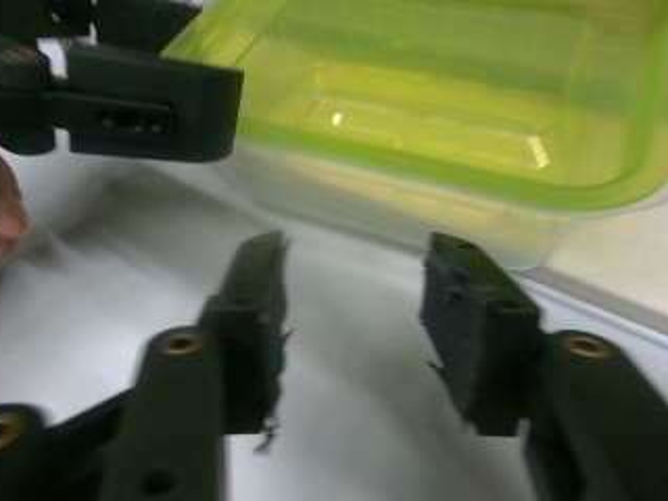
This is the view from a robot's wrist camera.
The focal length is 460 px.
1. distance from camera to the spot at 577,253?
15.0 cm
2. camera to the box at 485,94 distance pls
20.2 cm
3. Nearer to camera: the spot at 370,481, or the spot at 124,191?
the spot at 370,481
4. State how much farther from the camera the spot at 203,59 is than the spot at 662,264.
2.7 cm
